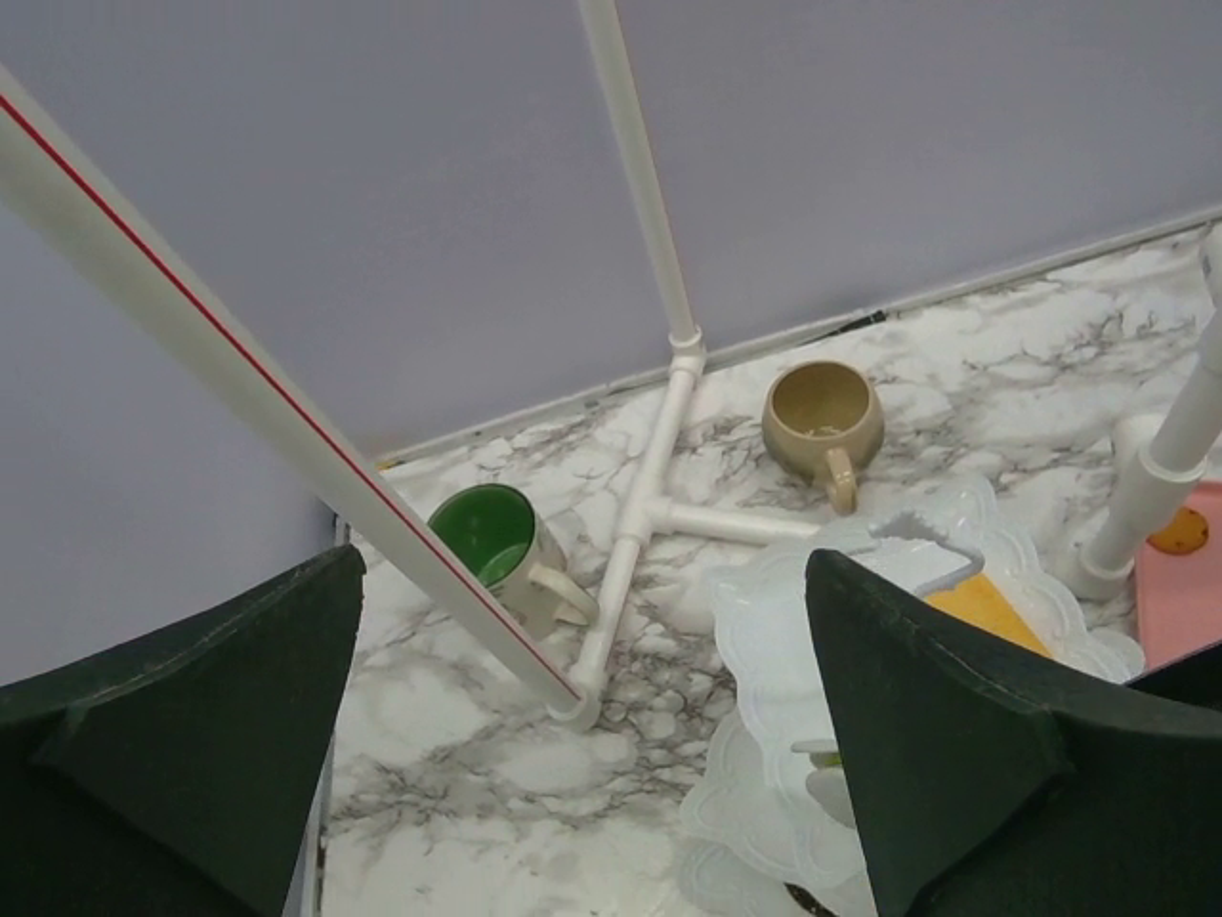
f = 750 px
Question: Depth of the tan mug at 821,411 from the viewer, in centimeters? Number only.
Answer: 66.5

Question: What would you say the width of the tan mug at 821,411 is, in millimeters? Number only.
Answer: 98

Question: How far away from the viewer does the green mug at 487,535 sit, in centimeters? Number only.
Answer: 65.6

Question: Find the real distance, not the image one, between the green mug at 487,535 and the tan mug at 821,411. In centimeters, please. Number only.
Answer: 31.5

